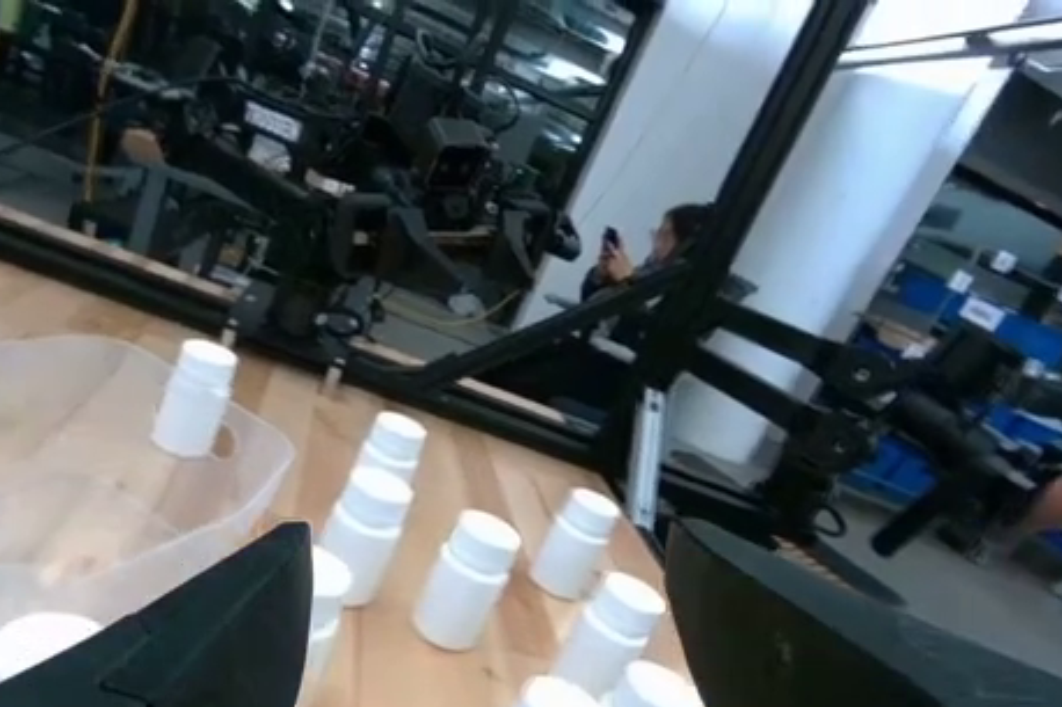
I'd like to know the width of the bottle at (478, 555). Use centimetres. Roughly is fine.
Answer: I'd estimate 4 centimetres.
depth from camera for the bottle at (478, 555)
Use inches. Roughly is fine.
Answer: Roughly 16 inches from the viewpoint.
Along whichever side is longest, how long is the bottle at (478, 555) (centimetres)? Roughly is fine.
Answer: I'd guess 8 centimetres.
